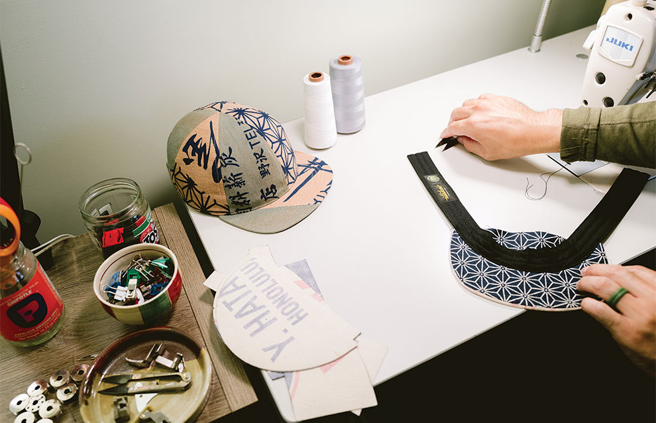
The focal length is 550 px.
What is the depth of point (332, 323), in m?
0.62
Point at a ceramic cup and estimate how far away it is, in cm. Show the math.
Position in the image: (147, 306)
Edge pixels: (101, 265), (173, 304)
Span in pixels = √((173 - 101)² + (304 - 265)²) = 82 px
Physical span ≈ 9.5 cm
Depth = focal length × physical span / span in pixels = 550 × 9.5 / 82 = 63.7 cm
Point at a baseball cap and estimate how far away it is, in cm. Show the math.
Position in the image: (244, 169)
Edge pixels: (170, 134), (320, 203)
Span in pixels = √((320 - 170)² + (203 - 134)²) = 165 px
Physical span ≈ 22.3 cm
Depth = focal length × physical span / span in pixels = 550 × 22.3 / 165 = 74.3 cm
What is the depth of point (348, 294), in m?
0.66
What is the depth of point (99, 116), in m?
0.83
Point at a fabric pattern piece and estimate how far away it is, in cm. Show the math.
Position in the image: (517, 279)
Edge pixels: (450, 260), (607, 262)
Span in pixels = √((607 - 450)² + (262 - 260)²) = 157 px
Physical span ≈ 18.6 cm
Depth = focal length × physical span / span in pixels = 550 × 18.6 / 157 = 65.2 cm
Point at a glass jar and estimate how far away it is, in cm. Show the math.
Position in the image: (117, 215)
Edge pixels: (89, 187), (158, 243)
Span in pixels = √((158 - 89)² + (243 - 187)²) = 89 px
Physical span ≈ 11.3 cm
Depth = focal length × physical span / span in pixels = 550 × 11.3 / 89 = 69.8 cm
